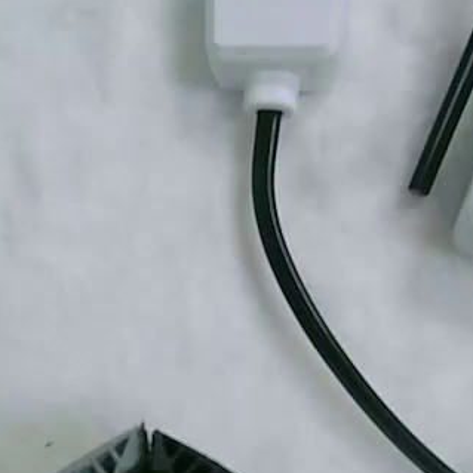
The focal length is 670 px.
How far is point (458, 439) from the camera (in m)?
0.133
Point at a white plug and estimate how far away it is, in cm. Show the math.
Location: (273, 22)
Edge pixels: (206, 42), (338, 42)
Size in pixels = 338 - 206 = 132 px
Actual size ≈ 2.7 cm
Depth = focal length * actual size / size in pixels = 670 * 2.7 / 132 = 13.7 cm
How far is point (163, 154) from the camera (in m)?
0.154
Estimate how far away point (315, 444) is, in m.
0.138
